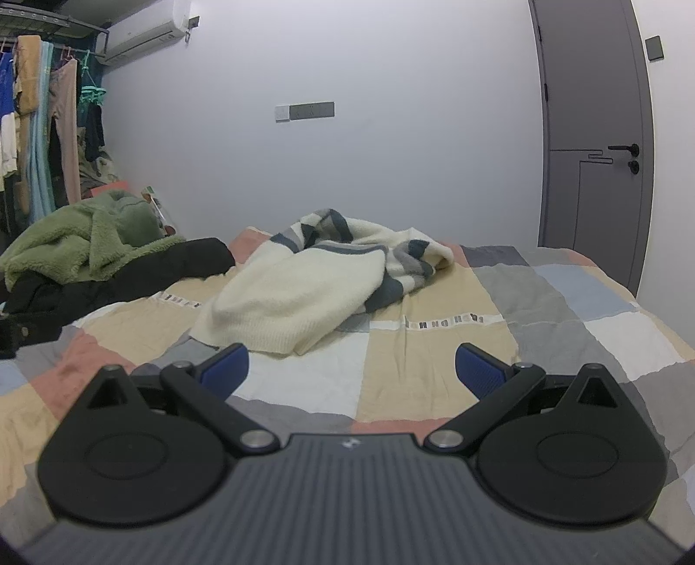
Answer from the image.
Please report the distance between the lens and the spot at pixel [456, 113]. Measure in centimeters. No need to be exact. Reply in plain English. The spot at pixel [456, 113] sits 154 cm from the camera.
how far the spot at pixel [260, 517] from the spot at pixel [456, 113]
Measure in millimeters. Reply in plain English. The direct distance between the spot at pixel [260, 517] and the spot at pixel [456, 113] works out to 1822 mm.
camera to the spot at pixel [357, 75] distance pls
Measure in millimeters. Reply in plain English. From the viewpoint of this photo, the spot at pixel [357, 75] is 1529 mm away.
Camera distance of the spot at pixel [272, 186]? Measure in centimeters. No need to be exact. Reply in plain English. The spot at pixel [272, 186] lies at roughly 177 cm from the camera.
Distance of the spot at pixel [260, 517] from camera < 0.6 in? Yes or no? No
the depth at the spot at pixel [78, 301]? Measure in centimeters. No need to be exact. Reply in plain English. The spot at pixel [78, 301] lies at roughly 50 cm from the camera.
